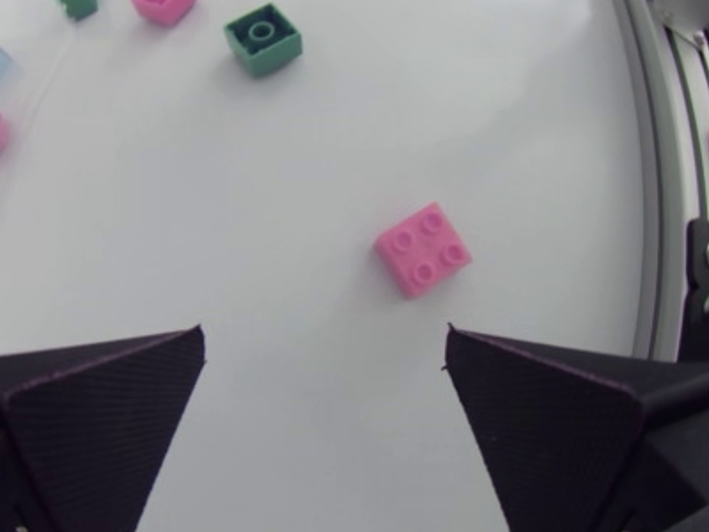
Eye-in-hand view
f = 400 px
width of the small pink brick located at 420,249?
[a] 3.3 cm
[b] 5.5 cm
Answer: a
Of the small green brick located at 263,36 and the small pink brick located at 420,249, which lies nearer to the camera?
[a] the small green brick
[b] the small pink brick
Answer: b
